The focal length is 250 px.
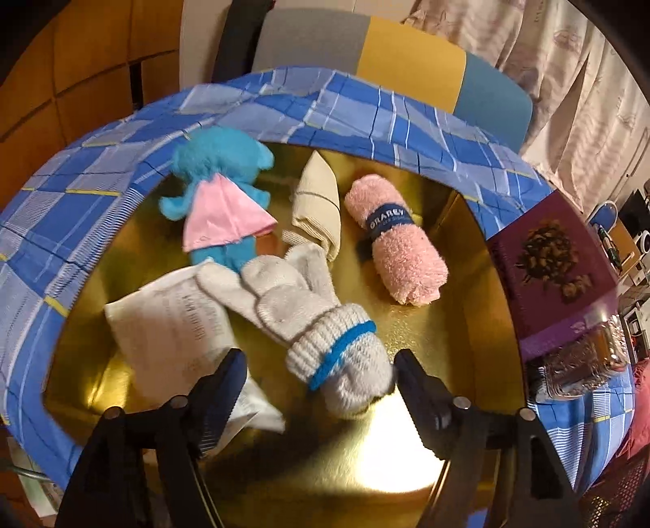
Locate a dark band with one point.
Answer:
(389, 218)

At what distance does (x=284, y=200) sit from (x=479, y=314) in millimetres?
205

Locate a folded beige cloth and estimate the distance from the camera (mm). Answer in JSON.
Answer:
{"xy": [319, 207], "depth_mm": 184}

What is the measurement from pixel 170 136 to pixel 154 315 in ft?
1.06

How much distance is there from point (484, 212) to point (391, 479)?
357 mm

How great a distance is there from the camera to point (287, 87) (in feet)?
1.65

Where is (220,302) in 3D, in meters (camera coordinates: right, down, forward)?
(-0.056, 0.010, 0.133)

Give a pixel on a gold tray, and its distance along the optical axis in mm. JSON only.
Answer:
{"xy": [467, 325], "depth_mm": 183}

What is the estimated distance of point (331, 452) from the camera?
120mm

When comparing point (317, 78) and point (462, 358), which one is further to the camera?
point (317, 78)

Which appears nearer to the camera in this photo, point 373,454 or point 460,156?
point 373,454

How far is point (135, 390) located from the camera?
118 mm

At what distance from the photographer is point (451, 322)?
0.614ft

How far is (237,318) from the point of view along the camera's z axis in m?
0.16

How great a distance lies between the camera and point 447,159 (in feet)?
1.56

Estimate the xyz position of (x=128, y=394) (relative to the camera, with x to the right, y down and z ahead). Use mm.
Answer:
(-123, 71, 115)

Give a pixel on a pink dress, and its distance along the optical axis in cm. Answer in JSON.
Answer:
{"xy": [222, 203], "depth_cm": 16.7}

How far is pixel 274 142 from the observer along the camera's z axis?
0.712ft

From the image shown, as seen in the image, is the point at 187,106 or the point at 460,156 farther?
the point at 460,156

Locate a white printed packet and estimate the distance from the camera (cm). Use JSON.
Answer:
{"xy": [171, 325], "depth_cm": 11.9}

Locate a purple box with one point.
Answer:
[557, 264]

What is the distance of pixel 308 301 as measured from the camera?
0.13 m

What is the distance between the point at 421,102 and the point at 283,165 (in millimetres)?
738
